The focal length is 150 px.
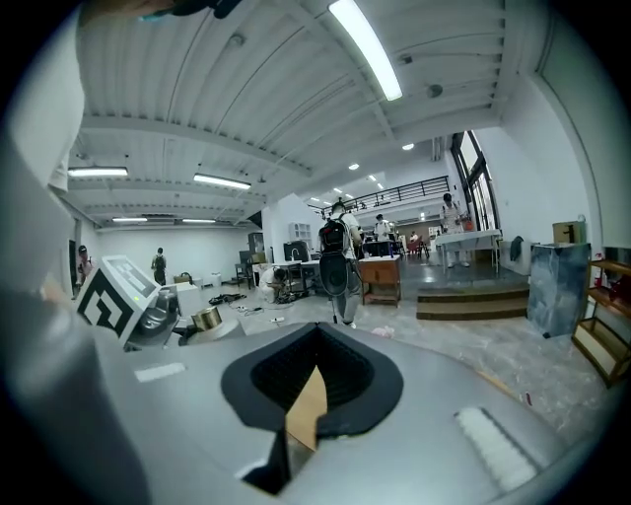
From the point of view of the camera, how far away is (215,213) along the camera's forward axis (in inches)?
184.32

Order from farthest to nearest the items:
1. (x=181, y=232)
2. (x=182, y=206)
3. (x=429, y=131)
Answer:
(x=181, y=232) → (x=182, y=206) → (x=429, y=131)

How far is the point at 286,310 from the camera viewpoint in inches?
96.04

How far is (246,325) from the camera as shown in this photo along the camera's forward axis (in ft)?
6.335

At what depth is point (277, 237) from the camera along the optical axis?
166.76 inches

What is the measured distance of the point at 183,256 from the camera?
4.579 m

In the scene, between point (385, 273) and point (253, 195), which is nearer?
point (385, 273)

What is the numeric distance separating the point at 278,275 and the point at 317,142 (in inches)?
102.15

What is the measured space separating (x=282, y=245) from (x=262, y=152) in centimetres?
261.4

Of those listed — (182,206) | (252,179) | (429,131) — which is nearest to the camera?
(429,131)

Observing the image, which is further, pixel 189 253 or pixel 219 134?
pixel 189 253

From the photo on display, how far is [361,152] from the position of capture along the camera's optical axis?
2308mm

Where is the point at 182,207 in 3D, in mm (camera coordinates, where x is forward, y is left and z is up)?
(3814, 4397, 1424)

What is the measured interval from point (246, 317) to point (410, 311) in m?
2.516

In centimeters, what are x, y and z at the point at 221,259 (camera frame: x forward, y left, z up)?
(545.5, 388.9, -36.2)

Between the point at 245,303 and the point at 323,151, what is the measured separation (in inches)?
136.76

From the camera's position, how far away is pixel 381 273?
6.837 ft

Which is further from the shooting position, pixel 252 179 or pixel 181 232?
pixel 181 232

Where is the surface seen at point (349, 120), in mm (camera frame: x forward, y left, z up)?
(1709, -465, 1864)

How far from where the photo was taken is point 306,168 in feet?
9.763

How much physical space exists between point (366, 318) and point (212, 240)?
239.55 inches

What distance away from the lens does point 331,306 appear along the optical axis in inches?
94.89

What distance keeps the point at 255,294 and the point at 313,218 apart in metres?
3.142
